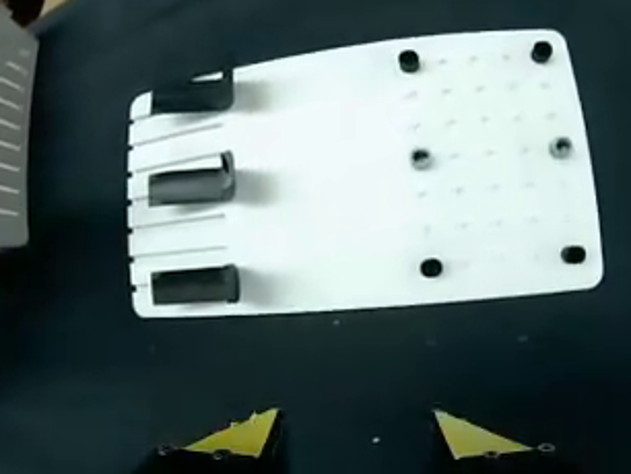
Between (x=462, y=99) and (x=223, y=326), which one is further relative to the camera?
(x=223, y=326)

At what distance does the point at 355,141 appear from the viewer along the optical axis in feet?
0.814

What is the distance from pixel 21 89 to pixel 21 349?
24.6 cm

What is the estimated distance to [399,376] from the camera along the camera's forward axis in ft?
0.795

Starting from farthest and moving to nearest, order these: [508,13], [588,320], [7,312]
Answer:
[7,312] > [508,13] > [588,320]

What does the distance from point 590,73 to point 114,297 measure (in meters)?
0.363

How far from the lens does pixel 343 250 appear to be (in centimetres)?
24.7

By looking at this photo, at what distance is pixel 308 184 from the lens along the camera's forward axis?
0.836 feet

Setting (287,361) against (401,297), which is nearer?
(401,297)

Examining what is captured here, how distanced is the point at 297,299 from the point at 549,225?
5.92 inches

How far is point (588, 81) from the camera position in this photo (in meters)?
0.218

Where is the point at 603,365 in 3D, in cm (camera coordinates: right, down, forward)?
(16.9, 7.6, 20.8)

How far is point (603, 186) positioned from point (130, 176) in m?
0.314

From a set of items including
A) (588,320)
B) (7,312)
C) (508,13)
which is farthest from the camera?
(7,312)

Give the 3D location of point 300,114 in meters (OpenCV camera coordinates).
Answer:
(-0.010, -0.075, 0.259)

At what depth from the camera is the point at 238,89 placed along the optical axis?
10.72 inches

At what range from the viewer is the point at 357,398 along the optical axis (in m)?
0.248

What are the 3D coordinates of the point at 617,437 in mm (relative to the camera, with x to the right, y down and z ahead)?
(185, 125, 201)

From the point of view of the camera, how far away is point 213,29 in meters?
0.291

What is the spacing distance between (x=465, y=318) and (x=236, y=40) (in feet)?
0.788

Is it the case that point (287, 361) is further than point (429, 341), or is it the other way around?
point (287, 361)

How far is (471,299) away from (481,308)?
0.011 meters

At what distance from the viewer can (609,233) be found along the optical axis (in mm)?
212
